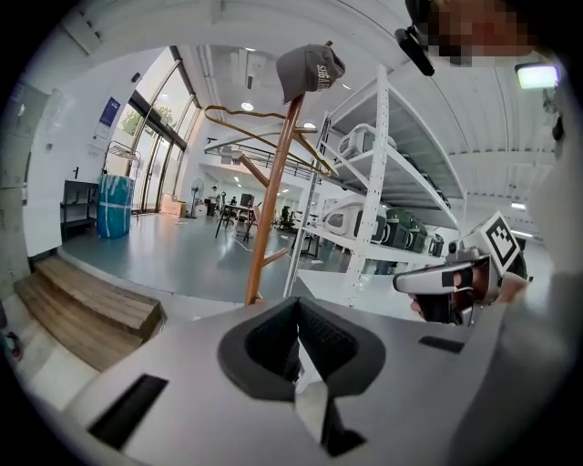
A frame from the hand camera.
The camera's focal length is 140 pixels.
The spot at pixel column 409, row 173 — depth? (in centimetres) 50 cm
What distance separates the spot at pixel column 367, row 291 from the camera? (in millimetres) 956 mm
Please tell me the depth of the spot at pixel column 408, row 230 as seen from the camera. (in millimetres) 831 mm
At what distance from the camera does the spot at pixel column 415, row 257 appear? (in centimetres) 62 cm
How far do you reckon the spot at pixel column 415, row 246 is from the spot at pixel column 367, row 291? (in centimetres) 54 cm
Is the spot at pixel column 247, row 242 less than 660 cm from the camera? Yes
